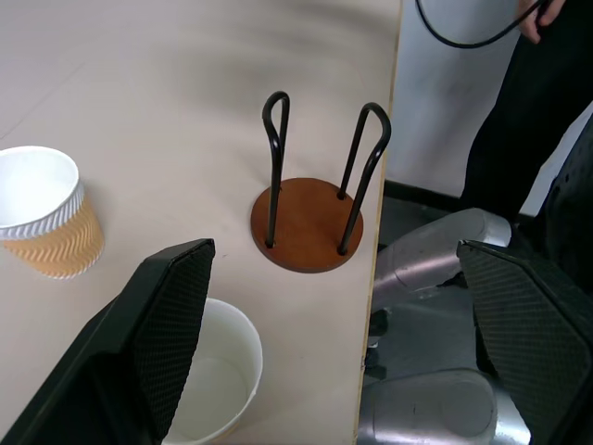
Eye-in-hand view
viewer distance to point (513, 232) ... 0.47 m
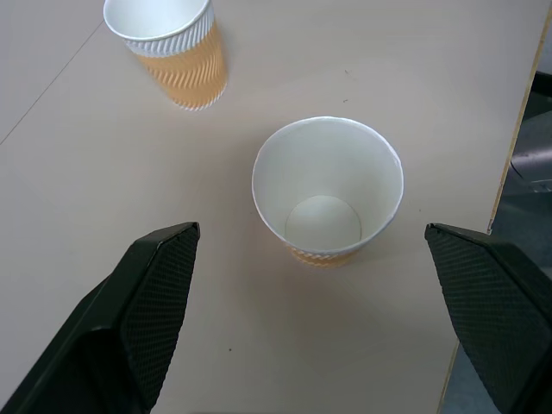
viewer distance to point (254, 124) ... 0.28 m
